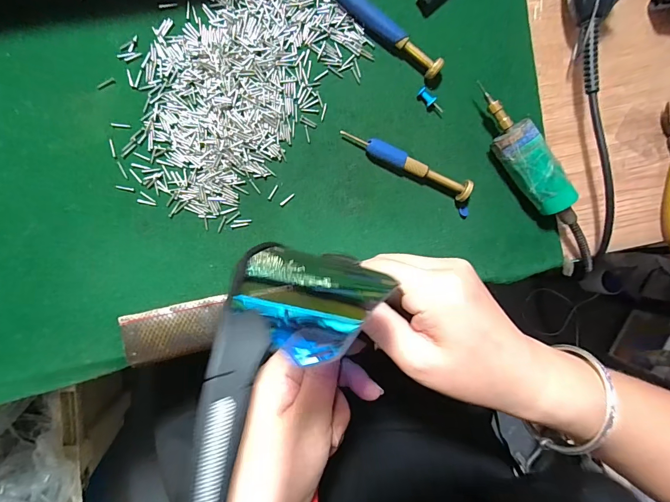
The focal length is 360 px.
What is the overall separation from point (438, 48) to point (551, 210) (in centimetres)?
13.9

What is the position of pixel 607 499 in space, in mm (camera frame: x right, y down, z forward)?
(142, 129, 205)

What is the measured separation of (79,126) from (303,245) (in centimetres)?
16.7

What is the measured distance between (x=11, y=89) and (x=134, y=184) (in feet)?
0.317

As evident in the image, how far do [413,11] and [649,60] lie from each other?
7.46 inches

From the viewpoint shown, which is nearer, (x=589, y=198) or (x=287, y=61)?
(x=287, y=61)

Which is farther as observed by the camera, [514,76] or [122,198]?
[514,76]

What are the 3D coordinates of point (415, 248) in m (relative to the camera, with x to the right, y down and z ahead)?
(0.058, -0.002, 0.269)

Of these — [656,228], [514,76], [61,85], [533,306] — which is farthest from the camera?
[533,306]

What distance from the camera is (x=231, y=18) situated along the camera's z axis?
0.769 ft

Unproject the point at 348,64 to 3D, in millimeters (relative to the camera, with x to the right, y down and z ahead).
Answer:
(9, -130, 249)

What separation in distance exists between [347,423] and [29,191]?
0.816ft

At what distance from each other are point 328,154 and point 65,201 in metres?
0.176

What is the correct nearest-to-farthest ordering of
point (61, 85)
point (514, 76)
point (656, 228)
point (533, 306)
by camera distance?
point (61, 85) → point (514, 76) → point (656, 228) → point (533, 306)

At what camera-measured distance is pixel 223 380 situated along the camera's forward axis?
95 millimetres

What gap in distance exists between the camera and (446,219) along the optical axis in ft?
0.883

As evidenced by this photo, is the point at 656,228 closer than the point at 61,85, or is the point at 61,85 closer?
the point at 61,85

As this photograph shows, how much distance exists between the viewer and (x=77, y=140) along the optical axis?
8.89 inches

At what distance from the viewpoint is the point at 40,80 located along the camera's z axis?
22.2 centimetres

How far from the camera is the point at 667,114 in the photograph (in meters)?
0.287

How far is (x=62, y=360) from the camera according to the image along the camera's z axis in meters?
0.233

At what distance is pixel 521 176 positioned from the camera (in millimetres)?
255

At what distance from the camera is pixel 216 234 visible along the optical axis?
0.245 meters
